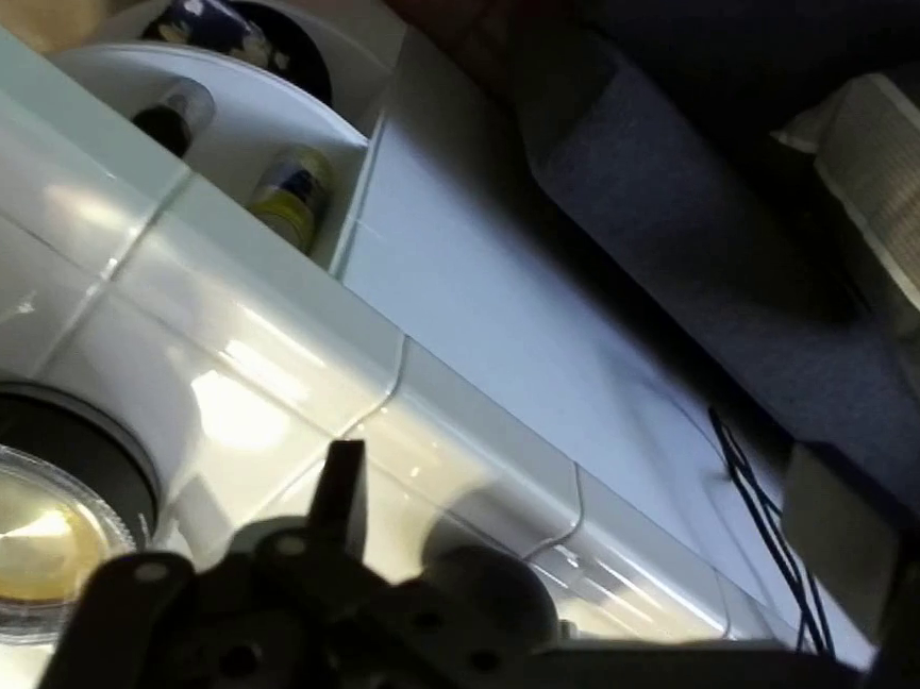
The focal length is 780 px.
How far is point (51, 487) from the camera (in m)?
0.409
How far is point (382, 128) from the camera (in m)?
0.748
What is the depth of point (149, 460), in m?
0.474
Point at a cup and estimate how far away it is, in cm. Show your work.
Position in the image: (500, 591)
Endpoints: (441, 549), (559, 628)
Size in the image = √((559 - 441)² + (628 - 549)²) = 142 px
Real size ≈ 8.8 cm
Distance from the camera = focal length · real size / size in the image = 780 · 8.8 / 142 = 48.3 cm
